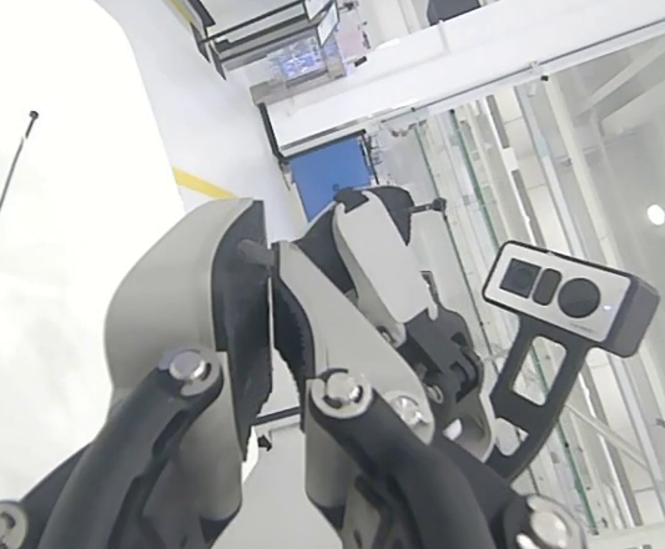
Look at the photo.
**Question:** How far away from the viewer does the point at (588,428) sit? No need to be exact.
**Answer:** 472 centimetres.

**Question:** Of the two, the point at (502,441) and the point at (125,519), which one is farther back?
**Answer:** The point at (502,441).

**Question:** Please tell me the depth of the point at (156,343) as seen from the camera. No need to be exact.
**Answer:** 10 centimetres.

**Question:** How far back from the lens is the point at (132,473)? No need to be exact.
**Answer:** 8 centimetres.

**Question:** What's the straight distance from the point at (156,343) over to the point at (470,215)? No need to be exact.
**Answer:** 449 centimetres.

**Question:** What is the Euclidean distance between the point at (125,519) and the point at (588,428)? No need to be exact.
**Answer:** 515 centimetres.

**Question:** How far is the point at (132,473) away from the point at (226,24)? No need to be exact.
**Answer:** 279 centimetres.

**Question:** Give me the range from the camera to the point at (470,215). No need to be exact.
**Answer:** 444 centimetres.

